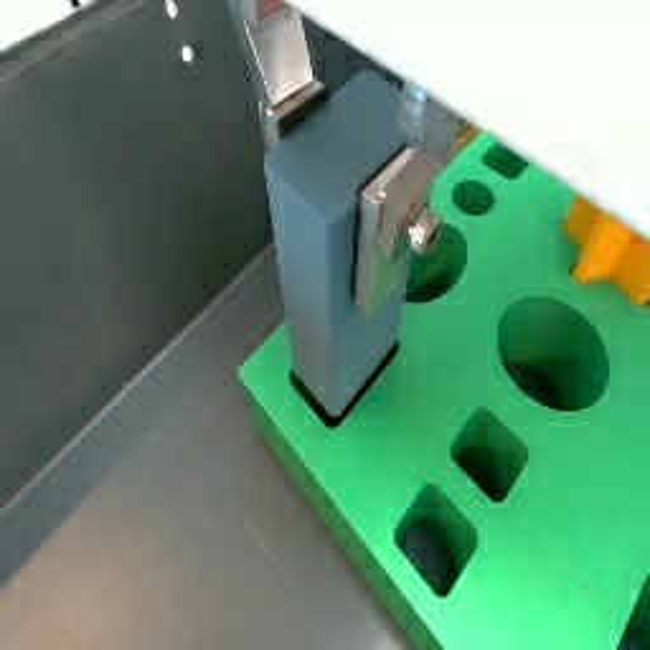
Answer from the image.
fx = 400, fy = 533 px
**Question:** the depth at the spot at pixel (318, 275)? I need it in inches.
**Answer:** Looks like 5.0 inches.

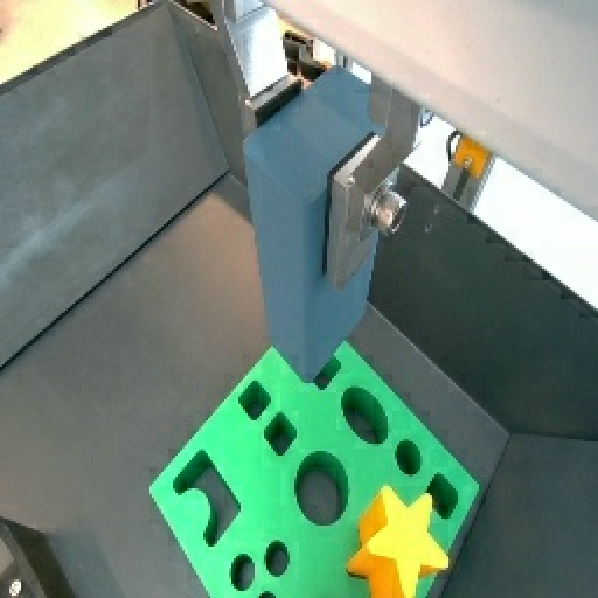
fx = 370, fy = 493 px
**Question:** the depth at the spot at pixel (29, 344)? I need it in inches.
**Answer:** Looks like 18.3 inches.

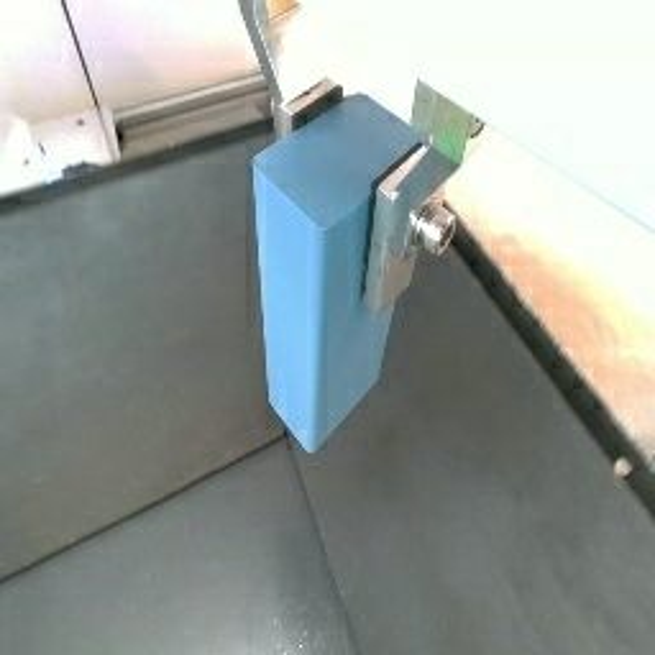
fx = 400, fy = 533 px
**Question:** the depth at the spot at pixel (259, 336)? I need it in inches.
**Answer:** Looks like 14.7 inches.

